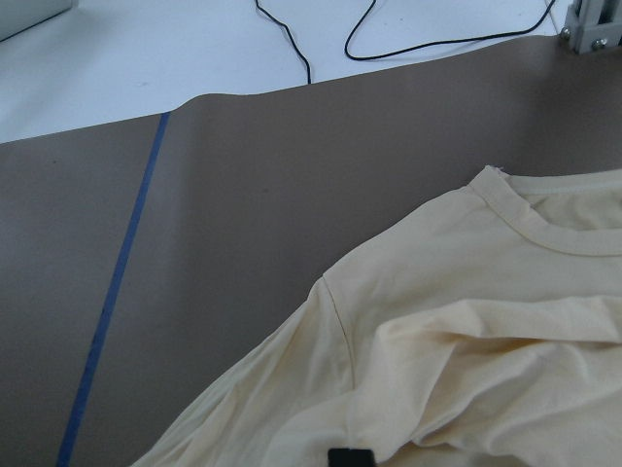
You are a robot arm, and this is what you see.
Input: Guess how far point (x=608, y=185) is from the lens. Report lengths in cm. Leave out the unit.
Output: 28.3
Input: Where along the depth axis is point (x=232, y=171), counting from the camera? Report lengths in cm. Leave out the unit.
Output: 39.0
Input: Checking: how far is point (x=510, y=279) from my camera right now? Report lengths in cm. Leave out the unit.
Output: 27.0
